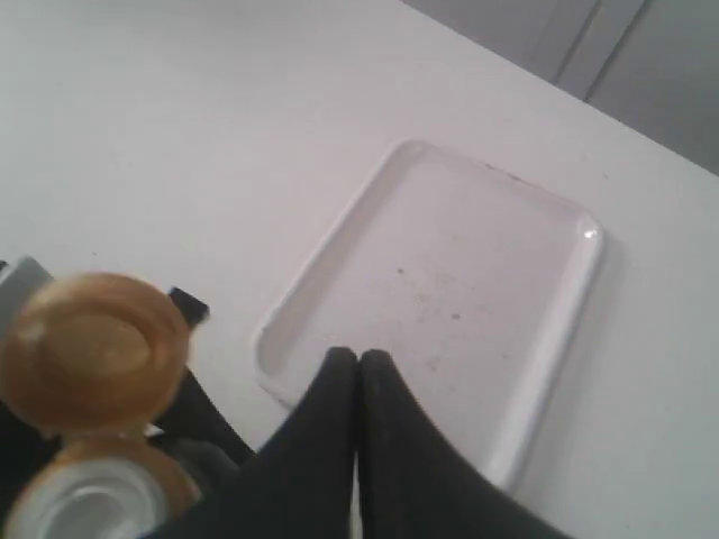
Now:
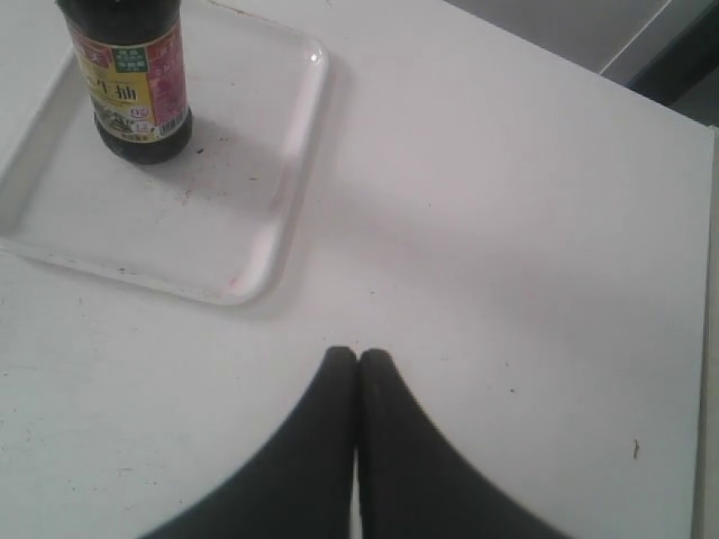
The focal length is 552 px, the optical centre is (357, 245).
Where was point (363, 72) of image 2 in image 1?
[639, 258]
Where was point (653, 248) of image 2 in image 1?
out of view
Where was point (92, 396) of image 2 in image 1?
out of view
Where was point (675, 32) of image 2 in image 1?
out of view
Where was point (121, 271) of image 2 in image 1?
hidden
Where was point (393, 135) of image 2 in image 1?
[670, 338]
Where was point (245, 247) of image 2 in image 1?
[489, 436]
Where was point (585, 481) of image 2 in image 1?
out of view
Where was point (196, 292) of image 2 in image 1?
hidden
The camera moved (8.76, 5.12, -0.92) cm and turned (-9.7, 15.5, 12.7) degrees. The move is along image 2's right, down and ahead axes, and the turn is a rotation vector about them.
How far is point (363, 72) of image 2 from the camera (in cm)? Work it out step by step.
Match in image 1: (639, 258)
Lens distortion: small
Corrected for the turn = (639, 258) rotated by (9.7, -15.5, -12.7) degrees = (460, 125)
Disparity in x = 460 − 363 = 97 px
Pixels from centre = 460 − 357 = 103 px
Depth = (focal length × move right − pixels from centre × move ahead) / disparity = (552 × 8.76 − 103 × (-0.92)) / 97 = (4835.52 − (-94.76)) / 97 = 4930.28 / 97 = 50.8 cm
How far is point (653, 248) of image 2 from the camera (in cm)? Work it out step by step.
Match in image 1: out of view, so can't triangulate
Depth by eye ≈ 51.2 cm
